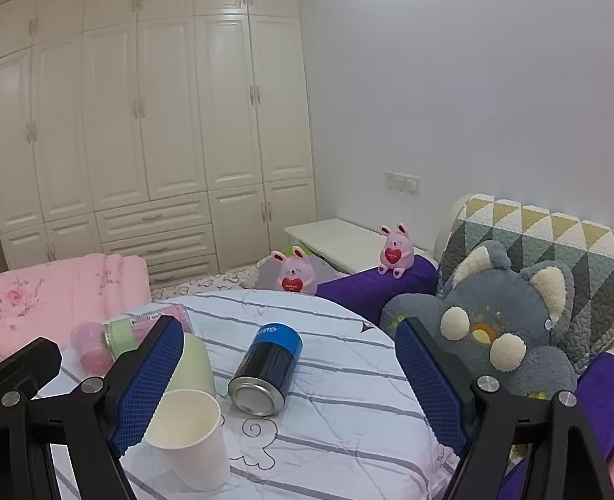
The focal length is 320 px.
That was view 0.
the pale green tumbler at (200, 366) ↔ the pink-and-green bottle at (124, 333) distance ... 14.8cm
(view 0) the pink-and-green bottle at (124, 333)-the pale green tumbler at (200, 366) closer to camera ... The pale green tumbler
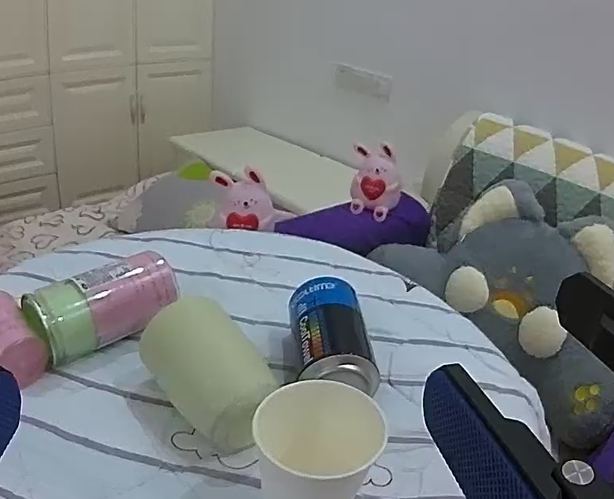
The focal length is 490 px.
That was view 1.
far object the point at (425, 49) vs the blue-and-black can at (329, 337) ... The point at (425, 49)
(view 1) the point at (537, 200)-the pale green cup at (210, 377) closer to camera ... The pale green cup at (210, 377)
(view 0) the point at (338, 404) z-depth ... 33.2cm
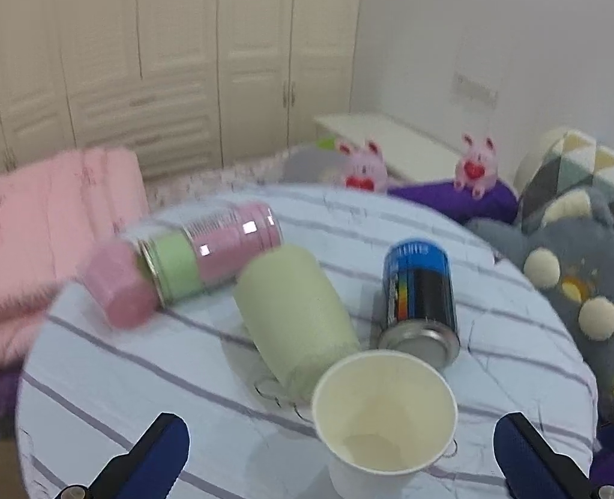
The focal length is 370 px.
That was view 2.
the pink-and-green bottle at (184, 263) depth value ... 31.5cm
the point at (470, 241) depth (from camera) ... 44.2cm
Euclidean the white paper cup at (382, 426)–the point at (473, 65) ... 144.8cm
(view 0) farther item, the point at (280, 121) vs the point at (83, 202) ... The point at (280, 121)
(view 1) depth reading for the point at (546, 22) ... 102.0cm
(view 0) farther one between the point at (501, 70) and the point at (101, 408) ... The point at (501, 70)
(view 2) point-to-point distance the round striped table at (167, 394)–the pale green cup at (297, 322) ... 11.9cm
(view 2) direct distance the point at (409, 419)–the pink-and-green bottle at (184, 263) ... 22.4cm
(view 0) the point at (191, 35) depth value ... 163.2cm
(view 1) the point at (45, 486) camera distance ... 26.1cm
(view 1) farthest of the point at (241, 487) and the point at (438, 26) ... The point at (438, 26)
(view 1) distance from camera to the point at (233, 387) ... 30.7cm
